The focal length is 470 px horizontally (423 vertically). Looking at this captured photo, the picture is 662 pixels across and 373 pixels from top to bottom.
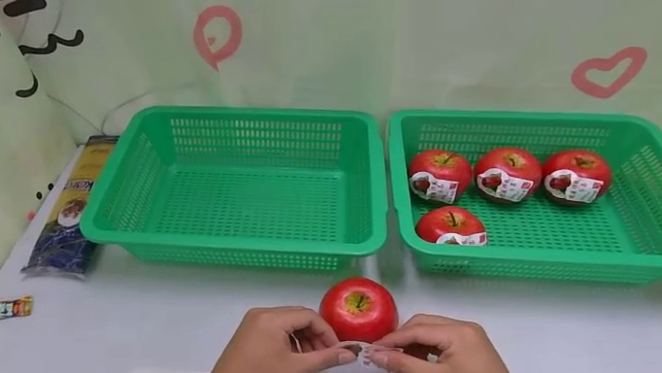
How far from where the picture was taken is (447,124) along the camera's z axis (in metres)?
0.692

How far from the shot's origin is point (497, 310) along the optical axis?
1.849ft

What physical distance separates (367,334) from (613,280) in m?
0.302

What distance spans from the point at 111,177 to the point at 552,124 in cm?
59.5

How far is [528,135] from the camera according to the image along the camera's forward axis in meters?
0.698

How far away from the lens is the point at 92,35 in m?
0.614

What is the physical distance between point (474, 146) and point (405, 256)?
21.0 centimetres

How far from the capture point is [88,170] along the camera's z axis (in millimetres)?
676

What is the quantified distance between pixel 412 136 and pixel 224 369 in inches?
17.10

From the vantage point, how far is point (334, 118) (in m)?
0.659

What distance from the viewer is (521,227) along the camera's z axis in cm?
66.7

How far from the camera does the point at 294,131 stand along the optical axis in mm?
694

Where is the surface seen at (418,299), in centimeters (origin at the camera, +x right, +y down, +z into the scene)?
(10.2, 14.8, 57.1)

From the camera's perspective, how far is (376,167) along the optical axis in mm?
598

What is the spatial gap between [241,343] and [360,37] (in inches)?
16.58

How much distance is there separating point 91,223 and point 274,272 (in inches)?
9.08

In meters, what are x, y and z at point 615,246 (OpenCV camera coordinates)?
(0.360, 0.086, 0.651)

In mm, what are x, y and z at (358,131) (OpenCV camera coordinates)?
(37, -85, 668)
